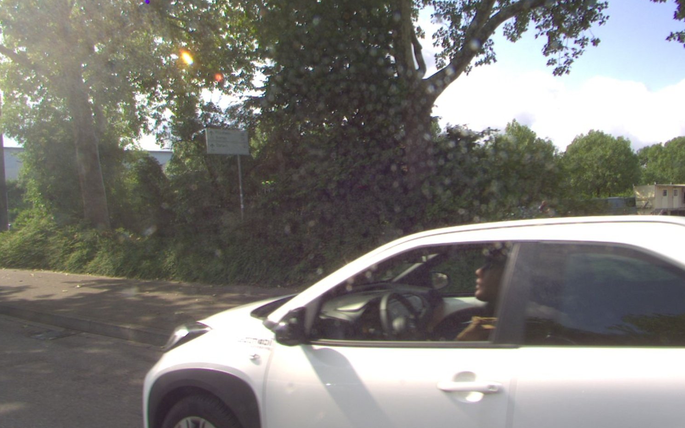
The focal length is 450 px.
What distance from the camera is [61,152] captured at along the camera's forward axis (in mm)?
16745

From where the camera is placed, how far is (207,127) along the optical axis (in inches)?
451

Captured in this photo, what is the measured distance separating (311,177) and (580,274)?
25.4ft

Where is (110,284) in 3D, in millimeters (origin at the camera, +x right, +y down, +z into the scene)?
(-5173, 1524, 10269)

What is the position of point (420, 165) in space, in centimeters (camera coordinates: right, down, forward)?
(145, -86, 835)

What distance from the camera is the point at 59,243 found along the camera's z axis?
1411 centimetres

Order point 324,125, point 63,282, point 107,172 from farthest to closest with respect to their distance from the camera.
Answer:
point 107,172
point 63,282
point 324,125

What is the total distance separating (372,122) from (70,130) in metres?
15.3

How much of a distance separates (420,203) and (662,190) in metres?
49.1

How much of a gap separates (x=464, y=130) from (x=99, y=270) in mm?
10119

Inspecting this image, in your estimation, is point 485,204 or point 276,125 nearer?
point 485,204

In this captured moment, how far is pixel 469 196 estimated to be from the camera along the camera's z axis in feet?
26.4

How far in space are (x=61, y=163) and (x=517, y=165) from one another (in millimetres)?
15682

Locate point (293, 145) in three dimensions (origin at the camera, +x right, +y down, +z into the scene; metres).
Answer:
(-1.11, -1.51, 10.55)

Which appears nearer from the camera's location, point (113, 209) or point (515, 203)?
point (515, 203)

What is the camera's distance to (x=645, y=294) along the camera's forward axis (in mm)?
2479

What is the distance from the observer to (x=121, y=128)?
85.4ft

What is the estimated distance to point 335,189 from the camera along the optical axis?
9408 mm

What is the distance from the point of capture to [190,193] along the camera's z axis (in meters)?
11.9

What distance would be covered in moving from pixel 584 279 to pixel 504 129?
4497 centimetres

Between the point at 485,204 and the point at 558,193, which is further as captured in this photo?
the point at 485,204

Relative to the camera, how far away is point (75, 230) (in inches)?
574

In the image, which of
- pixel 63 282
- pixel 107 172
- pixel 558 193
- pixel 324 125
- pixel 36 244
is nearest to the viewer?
pixel 558 193
